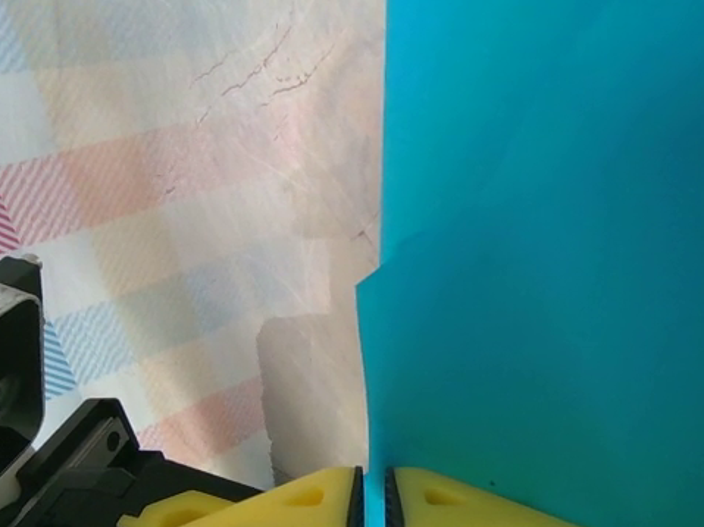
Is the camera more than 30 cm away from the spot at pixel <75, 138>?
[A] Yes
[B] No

[B]

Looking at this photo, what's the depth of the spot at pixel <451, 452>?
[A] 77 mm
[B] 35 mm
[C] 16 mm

[A]

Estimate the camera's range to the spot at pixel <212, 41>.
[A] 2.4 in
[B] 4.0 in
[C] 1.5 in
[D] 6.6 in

[B]

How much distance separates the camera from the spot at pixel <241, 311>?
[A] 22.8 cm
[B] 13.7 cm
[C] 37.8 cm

[B]

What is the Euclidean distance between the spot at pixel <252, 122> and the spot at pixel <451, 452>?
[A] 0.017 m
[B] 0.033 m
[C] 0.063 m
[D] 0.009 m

[C]

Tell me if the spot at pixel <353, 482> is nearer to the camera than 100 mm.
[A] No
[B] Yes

[B]

